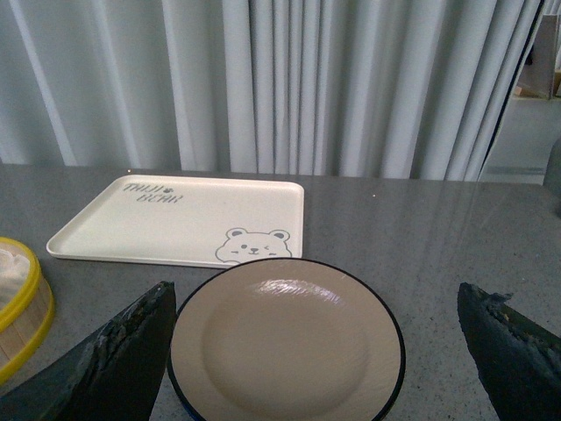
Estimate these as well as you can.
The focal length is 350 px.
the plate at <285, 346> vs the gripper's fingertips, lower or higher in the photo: lower
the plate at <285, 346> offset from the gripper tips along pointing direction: 6.6 in
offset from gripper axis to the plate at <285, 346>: left by 0.2 in / down by 9.0 in
